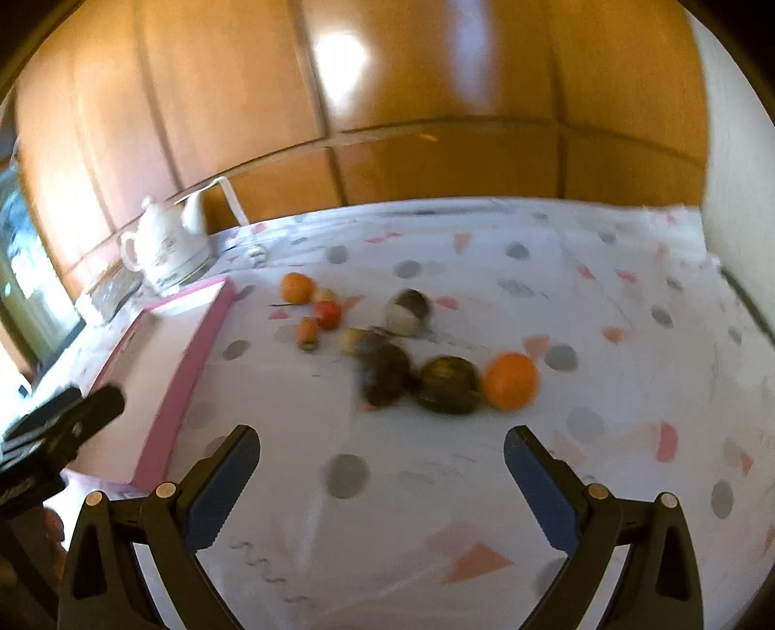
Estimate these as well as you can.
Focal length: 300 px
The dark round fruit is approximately 4.4 cm in width.
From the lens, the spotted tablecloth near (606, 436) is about 15.1 cm away.
